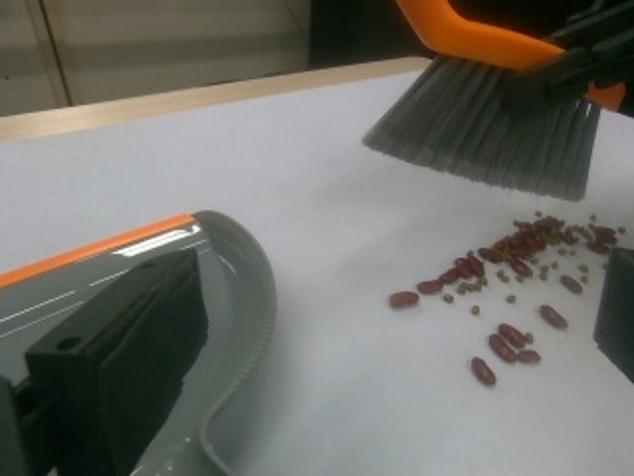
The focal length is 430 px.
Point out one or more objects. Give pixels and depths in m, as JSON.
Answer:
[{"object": "grey dustpan", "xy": [224, 268], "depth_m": 0.238}]

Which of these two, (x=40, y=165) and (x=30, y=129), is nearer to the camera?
(x=40, y=165)

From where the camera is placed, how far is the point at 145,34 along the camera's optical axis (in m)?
1.384

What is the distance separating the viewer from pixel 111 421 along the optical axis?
6.4cm

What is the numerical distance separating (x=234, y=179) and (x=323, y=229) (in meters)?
0.084

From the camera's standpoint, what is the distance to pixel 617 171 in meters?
0.388

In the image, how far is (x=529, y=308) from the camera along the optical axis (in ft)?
0.773

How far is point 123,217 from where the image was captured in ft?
0.906

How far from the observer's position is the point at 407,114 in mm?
221

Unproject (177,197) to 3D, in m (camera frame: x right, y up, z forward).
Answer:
(-0.093, 0.027, 0.298)

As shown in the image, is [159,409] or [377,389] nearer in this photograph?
[159,409]

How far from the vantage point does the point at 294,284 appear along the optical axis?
0.239 meters

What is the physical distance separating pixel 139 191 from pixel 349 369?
7.53 inches

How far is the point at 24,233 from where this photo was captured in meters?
0.257

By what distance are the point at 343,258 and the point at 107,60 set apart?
1.393 meters

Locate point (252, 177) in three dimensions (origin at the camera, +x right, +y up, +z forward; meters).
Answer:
(-0.047, 0.045, 0.325)

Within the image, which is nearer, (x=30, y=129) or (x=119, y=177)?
(x=119, y=177)

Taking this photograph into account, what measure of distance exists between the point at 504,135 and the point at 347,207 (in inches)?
4.65
